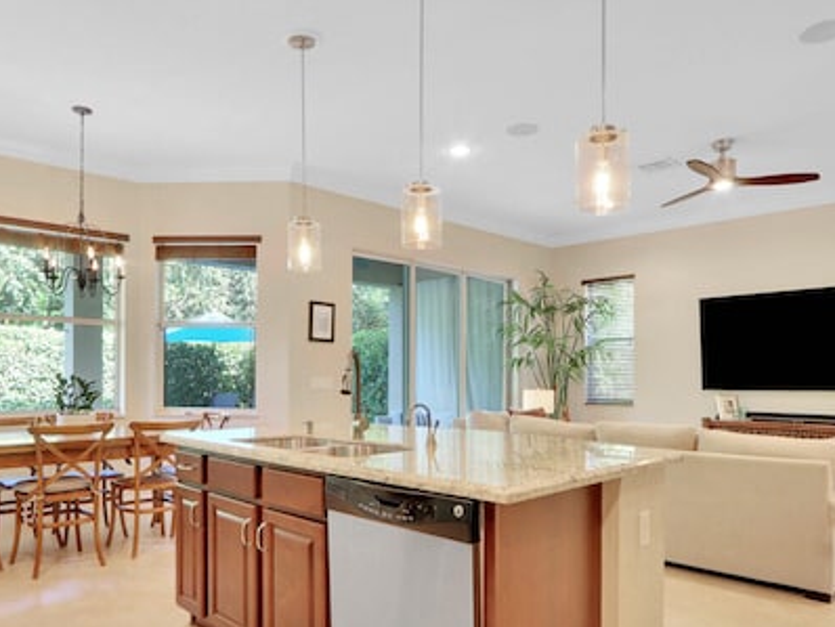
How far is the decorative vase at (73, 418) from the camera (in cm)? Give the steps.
Edges: (55, 421), (96, 418)
True size ≈ 28.7 cm
Size in pixels = √((96 − 55)² + (421 − 418)²) = 41 px
Focal length ≈ 670 px
Depth = focal length × true size ÷ size in pixels = 670 × 28.7 ÷ 41 = 469.0 cm
